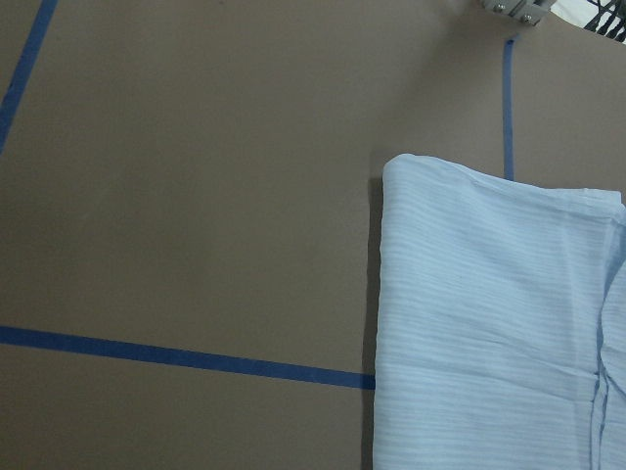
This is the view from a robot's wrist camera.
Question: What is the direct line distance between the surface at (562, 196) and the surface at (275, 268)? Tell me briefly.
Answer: Estimated: 27.5 centimeters.

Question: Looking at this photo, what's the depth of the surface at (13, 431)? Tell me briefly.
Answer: Maybe 25.5 centimeters.

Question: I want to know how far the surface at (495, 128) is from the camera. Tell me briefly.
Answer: About 41.8 centimeters.

